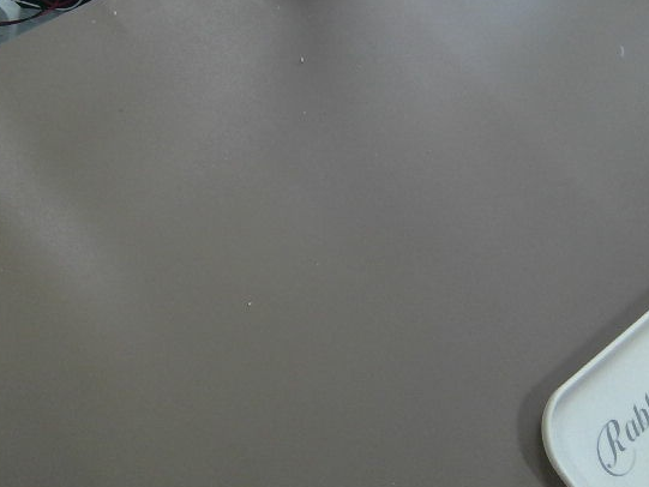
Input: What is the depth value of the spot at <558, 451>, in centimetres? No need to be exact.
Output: It's roughly 33 centimetres from the lens.
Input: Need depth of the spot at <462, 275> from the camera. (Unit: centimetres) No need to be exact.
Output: Roughly 37 centimetres from the viewpoint.
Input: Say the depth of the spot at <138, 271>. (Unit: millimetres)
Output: 337 millimetres.
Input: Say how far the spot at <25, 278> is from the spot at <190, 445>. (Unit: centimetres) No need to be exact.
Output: I'd say 14 centimetres.
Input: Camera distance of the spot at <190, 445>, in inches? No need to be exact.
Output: Somewhere near 12 inches.
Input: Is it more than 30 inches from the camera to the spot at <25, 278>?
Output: nope
